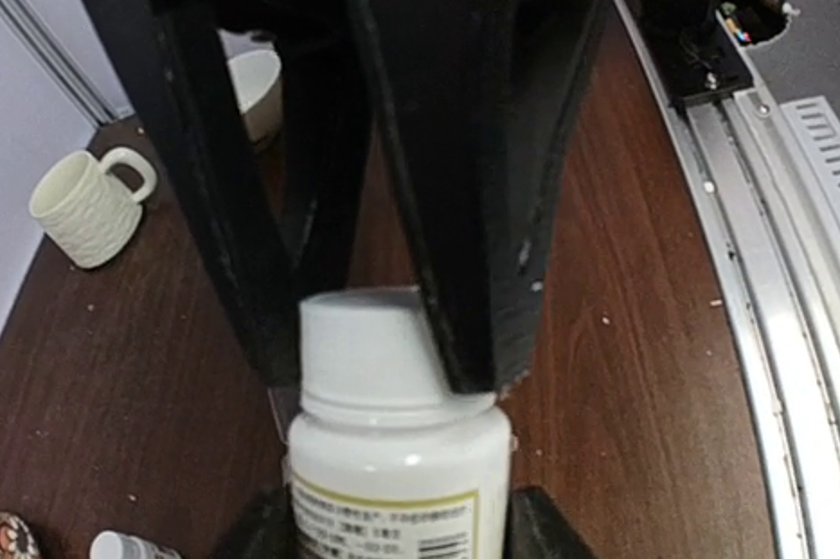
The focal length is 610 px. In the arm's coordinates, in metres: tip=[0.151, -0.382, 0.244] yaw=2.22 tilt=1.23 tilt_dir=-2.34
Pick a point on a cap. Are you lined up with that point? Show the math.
Cap: pixel (371, 338)
Going straight down, the gripper lands at: (401, 517)
Error right in the image ≈ 0.012 m (measured parallel to the ground, though from here the point appears left of the landing spot)
Error up in the image ≈ 0.012 m
Image right, in the arm's axes = (cos(yaw), sin(yaw)) = (cos(2.22), sin(2.22)) = (-0.605, 0.797)
Image up, in the arm's axes = (-sin(yaw), cos(yaw)) = (-0.797, -0.605)
Move = error right × image right + error up × image up = 0.012 × (-0.605, 0.797) + 0.012 × (-0.797, -0.605) = (-0.017, 0.002) m
Goal = tip + move = (0.151, -0.382) + (-0.017, 0.002) = (0.134, -0.380) m
Distance to move = √((-0.017)² + 0.002²) = 0.017 m
Lined up (within 0.02 m)? 0.017 < 0.02, so yes
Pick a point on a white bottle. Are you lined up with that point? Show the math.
White bottle: pixel (396, 491)
Going straight down, the gripper lands at: (401, 517)
Error right in the image ≈ 0.011 m
Error up in the image ≈ -0.004 m
Image right, in the arm's axes = (cos(yaw), sin(yaw)) = (cos(2.22), sin(2.22)) = (-0.605, 0.797)
Image up, in the arm's axes = (-sin(yaw), cos(yaw)) = (-0.797, -0.605)
Move = error right × image right + error up × image up = 0.011 × (-0.605, 0.797) + (-0.004) × (-0.797, -0.605) = (-0.003, 0.011) m
Goal = tip + move = (0.151, -0.382) + (-0.003, 0.011) = (0.148, -0.371) m
Distance to move = √((-0.003)² + 0.011²) = 0.011 m
Lined up (within 0.02 m)? 0.011 < 0.02, so yes
